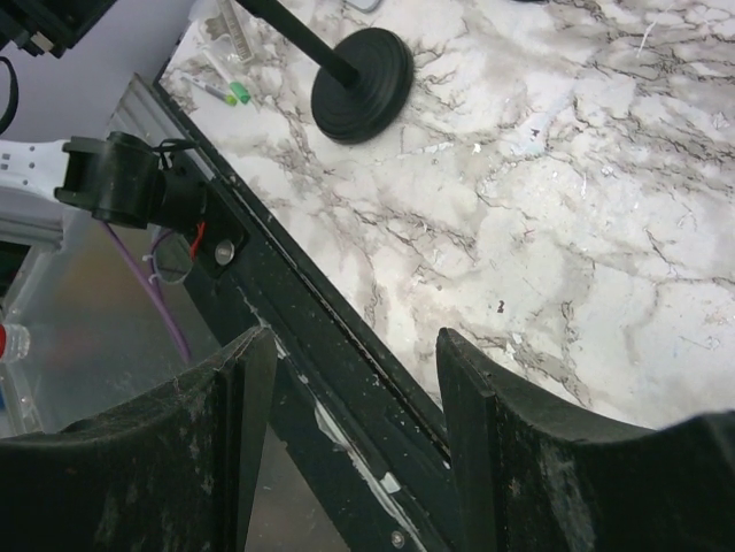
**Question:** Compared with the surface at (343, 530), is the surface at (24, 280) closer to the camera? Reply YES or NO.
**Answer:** NO

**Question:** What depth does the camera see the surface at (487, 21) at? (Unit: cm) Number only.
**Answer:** 37.9

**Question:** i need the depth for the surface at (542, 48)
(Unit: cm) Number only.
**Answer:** 35.1

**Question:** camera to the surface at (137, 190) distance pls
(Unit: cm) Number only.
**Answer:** 44.2

